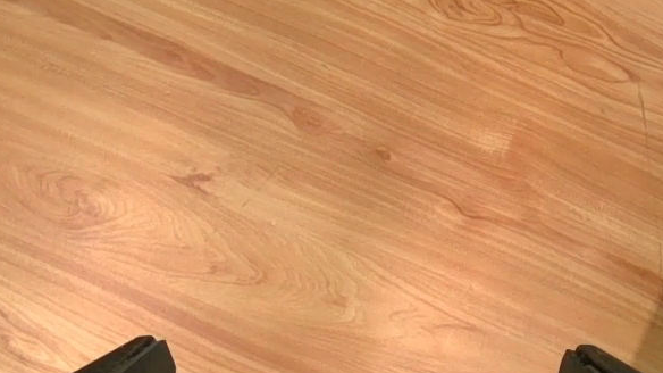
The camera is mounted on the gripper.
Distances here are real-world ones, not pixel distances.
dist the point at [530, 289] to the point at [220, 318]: 7.3 inches.
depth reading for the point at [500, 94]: 17.5 inches.
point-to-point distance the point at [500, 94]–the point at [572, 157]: 2.3 inches.
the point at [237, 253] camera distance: 17.1 inches.
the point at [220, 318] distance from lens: 17.0 inches.
